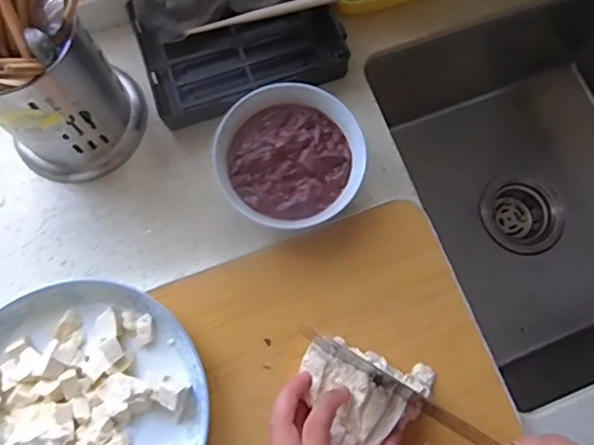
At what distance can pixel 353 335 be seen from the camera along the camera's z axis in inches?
19.66

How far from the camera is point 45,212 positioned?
1.722ft

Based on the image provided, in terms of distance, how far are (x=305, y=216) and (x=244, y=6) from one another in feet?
0.73

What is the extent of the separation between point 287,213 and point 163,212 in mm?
121

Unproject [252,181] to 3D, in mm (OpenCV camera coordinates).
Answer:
(-37, -37, 489)

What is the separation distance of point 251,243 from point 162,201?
9.1 cm

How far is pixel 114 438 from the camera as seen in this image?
0.46 meters

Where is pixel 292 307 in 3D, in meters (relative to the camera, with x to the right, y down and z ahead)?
(-0.003, 0.068, 0.502)

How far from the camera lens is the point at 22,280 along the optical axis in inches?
20.21

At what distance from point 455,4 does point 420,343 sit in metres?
0.35

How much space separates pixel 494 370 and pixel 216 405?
0.23 meters

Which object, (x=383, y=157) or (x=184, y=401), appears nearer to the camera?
(x=184, y=401)

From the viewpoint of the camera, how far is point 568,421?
1.623ft

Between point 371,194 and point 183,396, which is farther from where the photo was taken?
point 371,194

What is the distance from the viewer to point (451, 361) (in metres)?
0.49

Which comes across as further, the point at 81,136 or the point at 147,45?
the point at 147,45

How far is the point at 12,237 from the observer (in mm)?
519

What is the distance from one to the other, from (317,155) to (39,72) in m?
0.23

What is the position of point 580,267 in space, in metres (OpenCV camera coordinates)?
(0.365, 0.054, 0.751)

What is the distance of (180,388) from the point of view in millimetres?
463

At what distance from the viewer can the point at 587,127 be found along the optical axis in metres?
0.81
